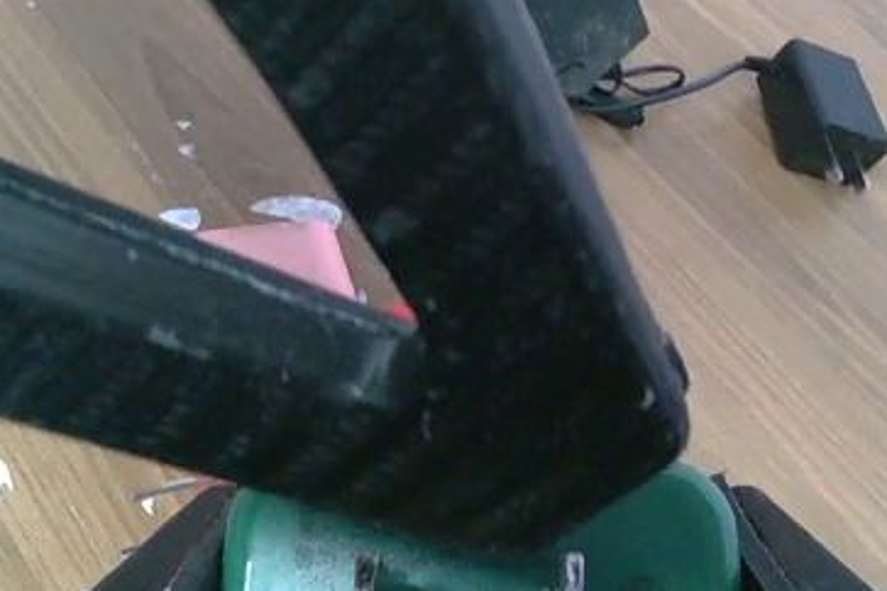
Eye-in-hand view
approx. length of the black adapter: 6 cm.
required jaw opening for the black adapter: 4 cm.
the black adapter depth: 35 cm.
